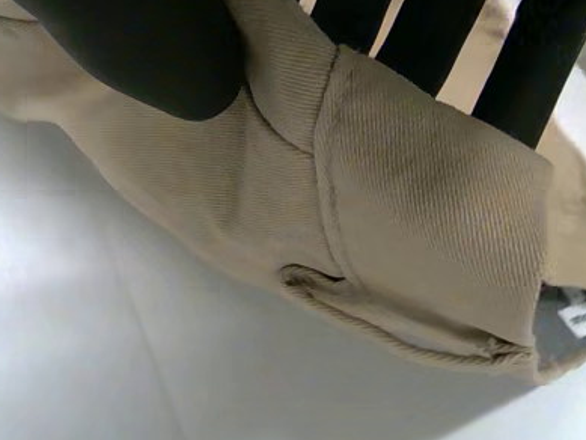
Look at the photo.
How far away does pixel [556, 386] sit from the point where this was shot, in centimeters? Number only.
29.6
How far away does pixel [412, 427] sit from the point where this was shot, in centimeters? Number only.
24.8
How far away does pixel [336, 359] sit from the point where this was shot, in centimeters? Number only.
24.9
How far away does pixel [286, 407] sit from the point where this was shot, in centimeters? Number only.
22.9
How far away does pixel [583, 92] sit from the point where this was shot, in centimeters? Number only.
56.8
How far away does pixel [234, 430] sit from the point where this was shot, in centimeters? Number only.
21.6
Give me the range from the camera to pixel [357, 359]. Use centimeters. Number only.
25.4
